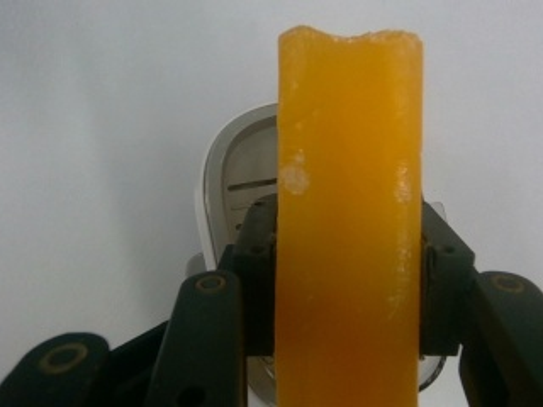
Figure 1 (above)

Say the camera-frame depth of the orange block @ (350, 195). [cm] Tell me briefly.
Roughly 7.2 cm.
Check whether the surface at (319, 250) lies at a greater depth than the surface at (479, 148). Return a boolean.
false
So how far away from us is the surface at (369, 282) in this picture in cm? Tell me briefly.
It's roughly 7.2 cm from the lens.
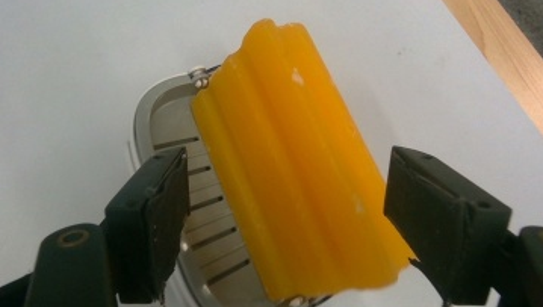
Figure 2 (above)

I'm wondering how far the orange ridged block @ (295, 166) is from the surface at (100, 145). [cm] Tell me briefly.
~12.8 cm
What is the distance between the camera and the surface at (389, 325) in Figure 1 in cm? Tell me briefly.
It's roughly 7.2 cm from the lens.
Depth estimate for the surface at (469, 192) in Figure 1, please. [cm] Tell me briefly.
Depth: 18.8 cm.
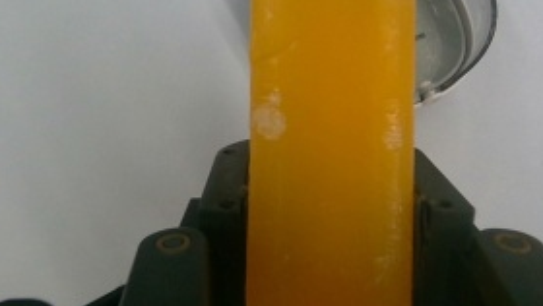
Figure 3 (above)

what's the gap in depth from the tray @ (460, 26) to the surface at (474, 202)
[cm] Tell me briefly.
The surface at (474, 202) sits 4.0 cm further back.
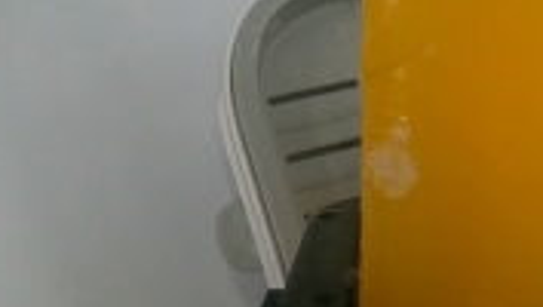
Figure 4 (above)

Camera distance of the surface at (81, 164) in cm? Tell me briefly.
I'd estimate 23.4 cm.
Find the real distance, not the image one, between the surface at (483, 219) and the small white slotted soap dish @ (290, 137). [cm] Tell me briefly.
That's roughly 10.9 cm.
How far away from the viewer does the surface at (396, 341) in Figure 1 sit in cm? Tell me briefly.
Approximately 7.2 cm.
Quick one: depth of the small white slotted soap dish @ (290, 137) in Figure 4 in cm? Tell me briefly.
It's roughly 17.6 cm from the lens.
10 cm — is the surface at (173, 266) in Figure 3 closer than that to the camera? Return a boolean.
true
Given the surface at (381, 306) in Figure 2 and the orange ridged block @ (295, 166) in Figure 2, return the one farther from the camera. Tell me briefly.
The surface at (381, 306) in Figure 2 is the farther one.
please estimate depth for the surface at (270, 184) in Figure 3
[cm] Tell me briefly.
It's about 7.4 cm away.
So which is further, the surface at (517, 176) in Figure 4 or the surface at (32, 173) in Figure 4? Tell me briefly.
The surface at (32, 173) in Figure 4 is the farther one.
